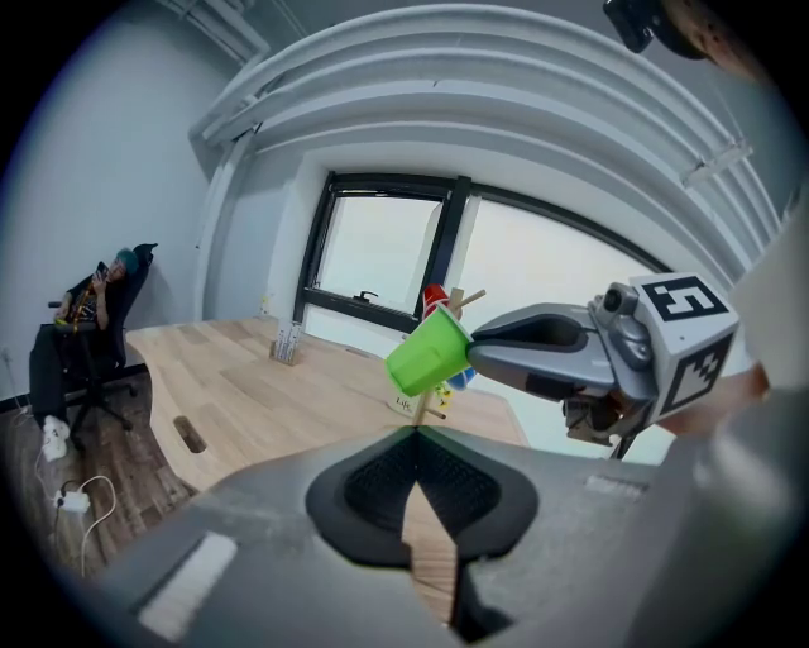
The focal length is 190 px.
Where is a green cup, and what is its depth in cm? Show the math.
Pixel: (431, 356)
Endpoints: (410, 336), (450, 375)
Apparent span = sqrt((450 - 410)**2 + (375 - 336)**2) = 56 px
True span ~ 5.0 cm
Distance = focal length * true span / apparent span = 190 * 5.0 / 56 = 17.0 cm
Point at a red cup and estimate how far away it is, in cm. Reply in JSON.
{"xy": [434, 295], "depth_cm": 35.7}
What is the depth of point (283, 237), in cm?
97.5
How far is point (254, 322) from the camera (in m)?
0.843
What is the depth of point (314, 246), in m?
1.190
